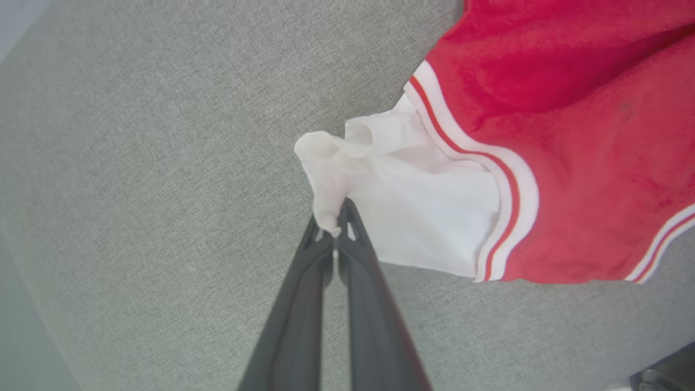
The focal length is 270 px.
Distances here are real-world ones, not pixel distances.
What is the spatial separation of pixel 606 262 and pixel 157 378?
32.3 centimetres

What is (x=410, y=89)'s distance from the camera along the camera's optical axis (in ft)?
0.51

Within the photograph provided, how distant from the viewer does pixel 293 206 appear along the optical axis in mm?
174

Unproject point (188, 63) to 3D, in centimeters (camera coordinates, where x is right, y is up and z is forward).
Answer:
(-11.2, 8.7, 18.4)

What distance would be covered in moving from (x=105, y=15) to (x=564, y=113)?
332 mm

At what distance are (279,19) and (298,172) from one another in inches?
4.03

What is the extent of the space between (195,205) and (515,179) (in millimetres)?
202

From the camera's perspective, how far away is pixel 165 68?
0.613 ft

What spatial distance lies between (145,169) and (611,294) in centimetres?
32.8

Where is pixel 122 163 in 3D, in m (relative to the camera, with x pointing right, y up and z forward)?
(-0.167, 0.017, 0.193)

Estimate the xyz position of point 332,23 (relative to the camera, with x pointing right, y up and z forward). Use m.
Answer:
(-0.009, 0.104, 0.168)

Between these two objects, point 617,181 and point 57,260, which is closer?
point 617,181

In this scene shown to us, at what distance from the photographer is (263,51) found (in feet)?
0.57

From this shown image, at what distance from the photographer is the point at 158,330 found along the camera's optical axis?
194 mm

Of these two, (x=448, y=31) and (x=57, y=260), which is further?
(x=57, y=260)

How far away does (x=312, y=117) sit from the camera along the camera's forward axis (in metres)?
0.17

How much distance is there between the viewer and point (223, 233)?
18.1 cm

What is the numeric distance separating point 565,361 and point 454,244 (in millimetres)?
122

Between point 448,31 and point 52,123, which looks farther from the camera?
point 52,123

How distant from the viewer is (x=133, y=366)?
20.1 centimetres

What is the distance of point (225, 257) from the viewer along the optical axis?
0.598 feet
